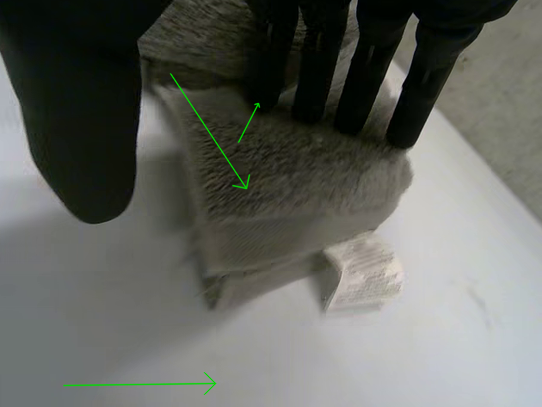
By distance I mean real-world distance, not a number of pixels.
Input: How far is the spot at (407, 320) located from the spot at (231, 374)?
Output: 11.3cm
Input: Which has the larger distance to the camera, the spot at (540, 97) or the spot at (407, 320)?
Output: The spot at (540, 97)
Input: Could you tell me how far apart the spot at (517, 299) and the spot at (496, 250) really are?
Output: 5.4cm
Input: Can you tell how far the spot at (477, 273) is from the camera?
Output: 28.1cm
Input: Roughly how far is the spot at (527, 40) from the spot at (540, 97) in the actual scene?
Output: 8.5cm
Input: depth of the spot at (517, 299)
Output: 29.9cm
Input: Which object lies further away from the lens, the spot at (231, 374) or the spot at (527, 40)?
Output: The spot at (527, 40)
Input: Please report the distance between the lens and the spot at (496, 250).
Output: 33.7cm
